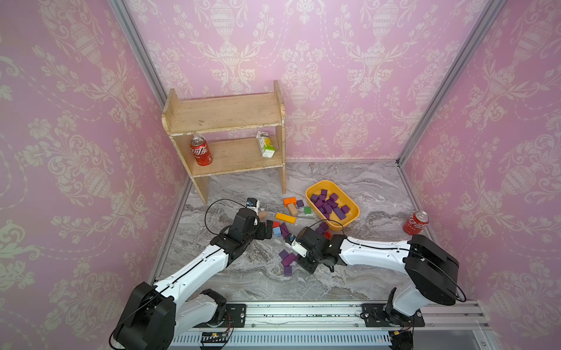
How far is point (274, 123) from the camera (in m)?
0.759
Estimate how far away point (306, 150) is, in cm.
121.2
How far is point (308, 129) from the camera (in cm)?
109.5
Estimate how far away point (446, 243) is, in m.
0.931
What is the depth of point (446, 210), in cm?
92.5
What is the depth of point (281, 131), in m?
0.790
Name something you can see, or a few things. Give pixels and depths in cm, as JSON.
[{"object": "red cola can on shelf", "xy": [202, 154], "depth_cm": 85.8}, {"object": "green white juice carton", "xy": [266, 147], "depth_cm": 91.2}, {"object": "tan wood brick upright", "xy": [292, 208], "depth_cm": 101.1}, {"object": "wooden two-tier shelf", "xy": [231, 155], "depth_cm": 96.0}]
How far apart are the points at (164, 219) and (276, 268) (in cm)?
56.3
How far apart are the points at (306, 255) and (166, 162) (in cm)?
75.8
